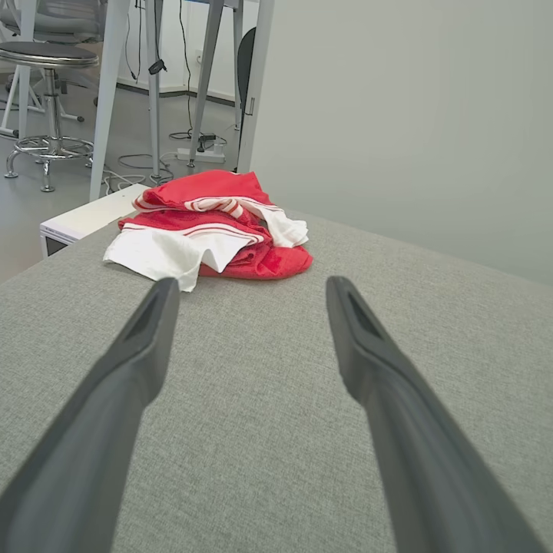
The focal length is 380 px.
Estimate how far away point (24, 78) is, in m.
1.586
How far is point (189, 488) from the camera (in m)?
0.209
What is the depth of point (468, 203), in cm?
66.0
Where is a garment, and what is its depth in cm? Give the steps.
Position in the image: (195, 235)
Endpoints: (112, 243), (289, 218)
Span in the image = √((289 − 112)² + (243 − 218)²) = 179 px
Physical span ≈ 18.4 cm
Depth = focal length × physical span ÷ span in the image = 380 × 18.4 ÷ 179 = 39.1 cm
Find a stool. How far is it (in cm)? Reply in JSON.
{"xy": [48, 56], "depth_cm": 115.8}
